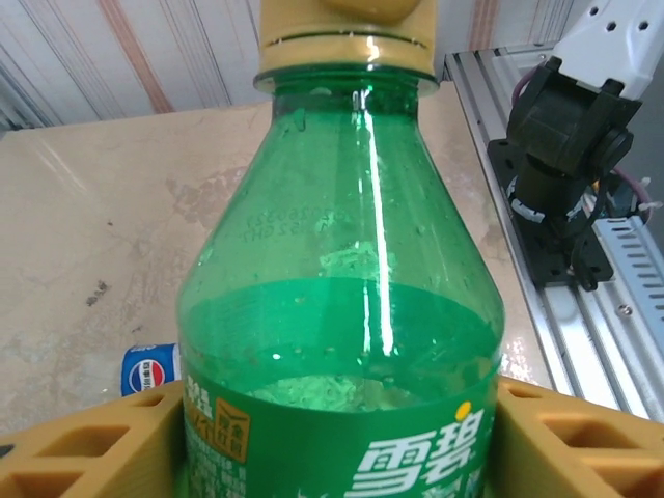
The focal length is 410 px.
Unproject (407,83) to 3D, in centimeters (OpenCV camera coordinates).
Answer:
(1.4, -2.9, 7.2)

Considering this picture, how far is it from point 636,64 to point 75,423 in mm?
365

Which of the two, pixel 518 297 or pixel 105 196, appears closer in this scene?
pixel 518 297

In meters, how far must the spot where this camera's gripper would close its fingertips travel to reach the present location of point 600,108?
0.310

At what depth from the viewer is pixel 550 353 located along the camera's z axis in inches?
13.21

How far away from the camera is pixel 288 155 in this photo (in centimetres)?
7.2

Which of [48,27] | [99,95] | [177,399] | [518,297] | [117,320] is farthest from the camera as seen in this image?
[99,95]

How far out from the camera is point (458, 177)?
46.8 cm

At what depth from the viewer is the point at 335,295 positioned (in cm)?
6.0

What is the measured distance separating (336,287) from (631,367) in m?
0.367

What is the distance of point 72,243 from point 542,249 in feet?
1.715

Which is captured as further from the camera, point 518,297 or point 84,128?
point 84,128

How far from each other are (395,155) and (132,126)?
2.117ft

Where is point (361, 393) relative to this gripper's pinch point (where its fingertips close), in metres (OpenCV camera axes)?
(0.004, -0.013, -0.037)

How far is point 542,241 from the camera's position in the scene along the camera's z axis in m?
0.393

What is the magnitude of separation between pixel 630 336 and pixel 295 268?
0.383 meters

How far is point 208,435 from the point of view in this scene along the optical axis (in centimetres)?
6.4

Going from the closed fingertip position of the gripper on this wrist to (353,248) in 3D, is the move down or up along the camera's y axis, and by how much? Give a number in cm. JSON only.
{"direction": "up", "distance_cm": 3.4}

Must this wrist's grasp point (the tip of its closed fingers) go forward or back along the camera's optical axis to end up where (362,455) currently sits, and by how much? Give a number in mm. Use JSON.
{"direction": "back", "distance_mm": 37}

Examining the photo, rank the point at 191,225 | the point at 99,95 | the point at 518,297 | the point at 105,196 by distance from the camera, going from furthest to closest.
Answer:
the point at 99,95
the point at 105,196
the point at 191,225
the point at 518,297

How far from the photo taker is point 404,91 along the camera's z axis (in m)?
0.072

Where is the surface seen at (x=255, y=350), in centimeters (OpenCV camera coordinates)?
(-1.1, 1.5, 6.0)

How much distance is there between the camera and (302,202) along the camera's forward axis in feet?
0.219

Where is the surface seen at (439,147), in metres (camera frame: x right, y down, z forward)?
(0.138, -0.122, 0.501)

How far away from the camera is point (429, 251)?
0.216 feet

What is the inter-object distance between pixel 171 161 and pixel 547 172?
0.455 m

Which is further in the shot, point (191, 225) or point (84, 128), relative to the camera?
point (84, 128)
